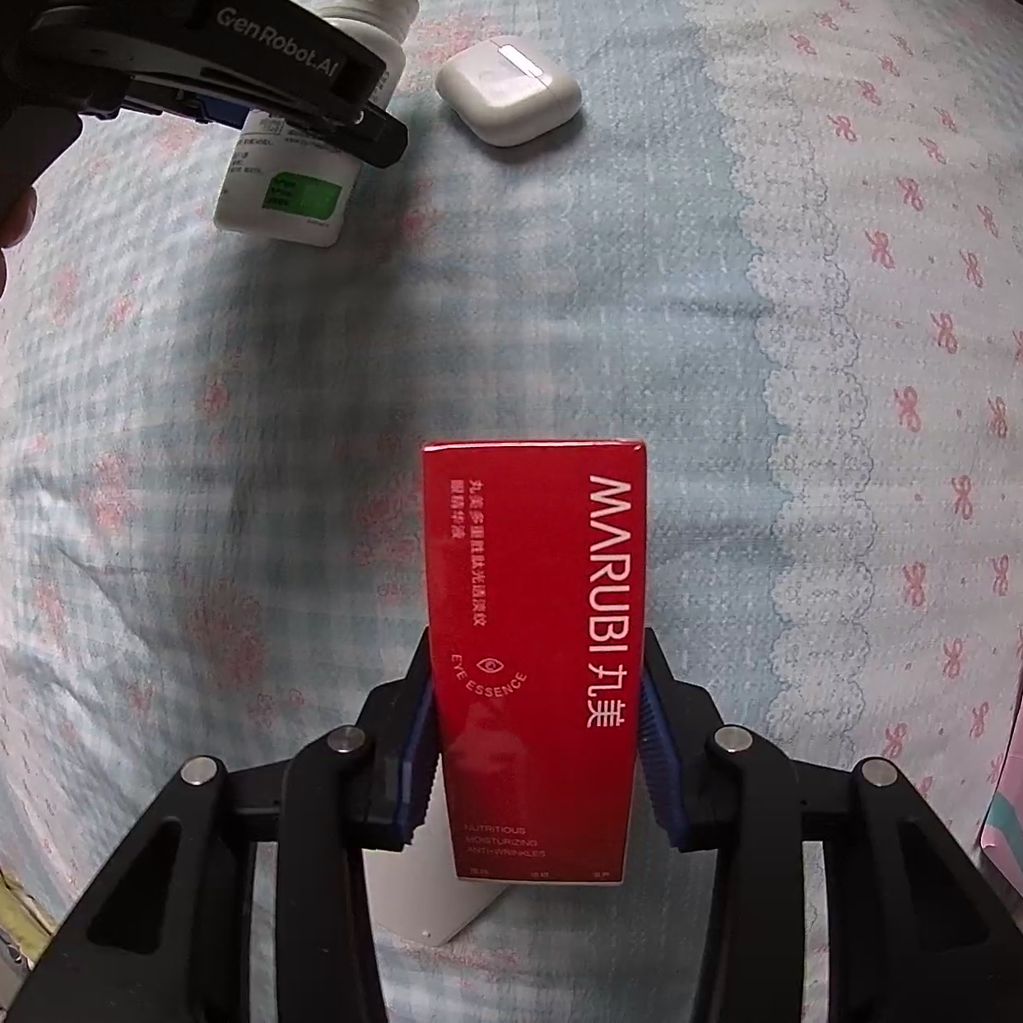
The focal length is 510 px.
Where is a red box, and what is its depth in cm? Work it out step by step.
Position in the image: (532, 530)
Edges: (432, 663), (641, 662)
Apparent span = √((641 − 432)² + (663 − 662)²) = 209 px
Actual span ≈ 4.0 cm
Distance = focal length × actual span ÷ apparent span = 510 × 4.0 ÷ 209 = 9.8 cm
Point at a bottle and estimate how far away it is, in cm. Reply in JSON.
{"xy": [289, 185], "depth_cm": 12.2}
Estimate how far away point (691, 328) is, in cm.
14.6
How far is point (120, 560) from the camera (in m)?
0.177
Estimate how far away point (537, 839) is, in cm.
9.5
